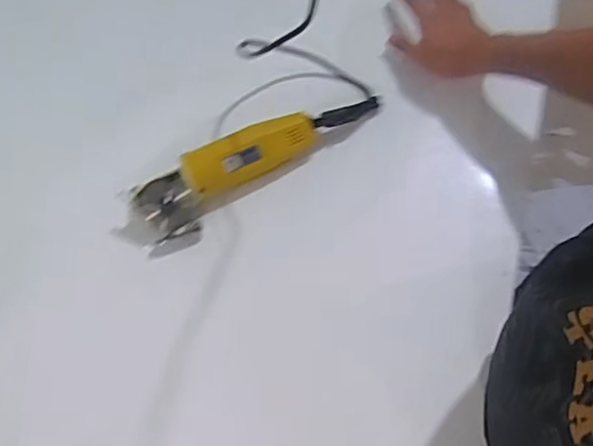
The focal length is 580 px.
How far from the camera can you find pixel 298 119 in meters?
0.736

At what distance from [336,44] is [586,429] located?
987 mm

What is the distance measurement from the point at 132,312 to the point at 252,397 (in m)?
0.173

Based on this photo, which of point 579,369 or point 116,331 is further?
point 116,331

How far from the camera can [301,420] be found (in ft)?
2.139

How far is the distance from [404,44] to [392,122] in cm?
10.8

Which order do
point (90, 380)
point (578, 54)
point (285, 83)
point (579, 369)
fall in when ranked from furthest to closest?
point (285, 83)
point (90, 380)
point (578, 54)
point (579, 369)

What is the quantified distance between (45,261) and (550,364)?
0.639 m

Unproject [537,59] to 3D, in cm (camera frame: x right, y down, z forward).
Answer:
(25.0, -16.9, 60.2)

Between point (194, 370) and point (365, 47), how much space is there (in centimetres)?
82.1

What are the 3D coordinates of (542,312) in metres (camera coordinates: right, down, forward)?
(0.165, 0.060, 0.389)

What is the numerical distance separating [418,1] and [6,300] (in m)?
0.675

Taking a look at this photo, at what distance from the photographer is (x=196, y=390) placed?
654mm

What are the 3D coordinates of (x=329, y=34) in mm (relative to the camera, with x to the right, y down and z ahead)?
(66, -375, 1154)

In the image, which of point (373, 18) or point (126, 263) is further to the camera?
point (373, 18)

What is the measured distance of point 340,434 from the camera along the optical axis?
647 mm

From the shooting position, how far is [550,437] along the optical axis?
1.199ft

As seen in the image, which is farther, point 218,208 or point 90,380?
point 218,208

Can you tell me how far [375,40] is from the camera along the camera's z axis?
48.17 inches

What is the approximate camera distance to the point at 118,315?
27.01 inches

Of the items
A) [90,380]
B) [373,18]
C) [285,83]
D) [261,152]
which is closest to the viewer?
[90,380]

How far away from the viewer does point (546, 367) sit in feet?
1.264

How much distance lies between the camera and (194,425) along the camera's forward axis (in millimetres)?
640
